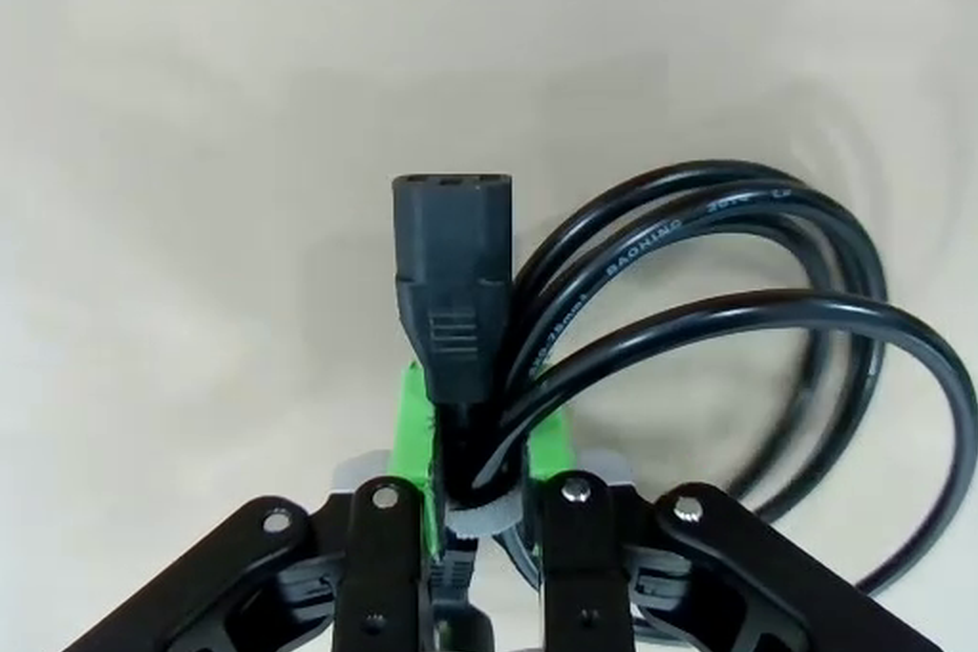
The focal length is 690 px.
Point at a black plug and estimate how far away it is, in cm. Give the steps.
Position in the image: (447, 257)
Endpoints: (451, 175), (457, 407)
Size in pixels = sqrt((457 - 451)**2 + (407 - 175)**2) = 232 px
Actual size ~ 4.4 cm
Distance from the camera = focal length * actual size / size in pixels = 690 * 4.4 / 232 = 13.1 cm
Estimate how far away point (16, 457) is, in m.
0.19
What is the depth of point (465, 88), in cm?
16.1
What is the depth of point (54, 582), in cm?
21.1
